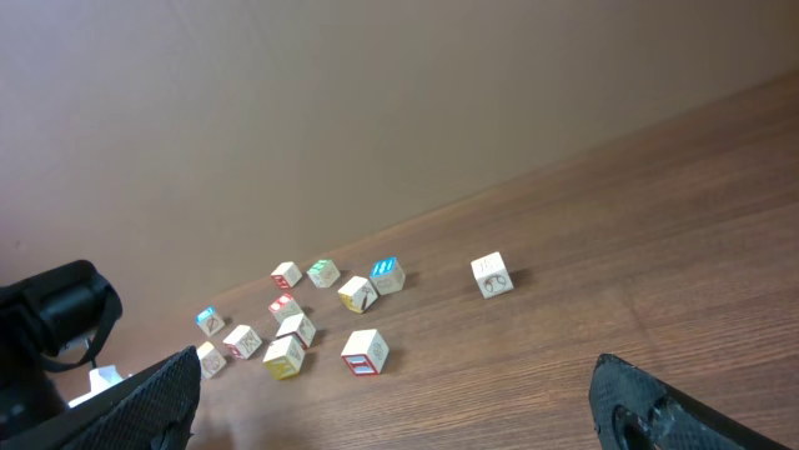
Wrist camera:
Which vertical direction in the frame gets the blue-faced cube at (387,275) over to the cream cube at (365,354)?
Down.

With respect to the picture, does the blue-faced cube at (387,275) head down or up to reach the yellow-faced cube at (284,356)?
Down.

Is the blue-faced cube at (387,275) wider than 53mm in width?
No.

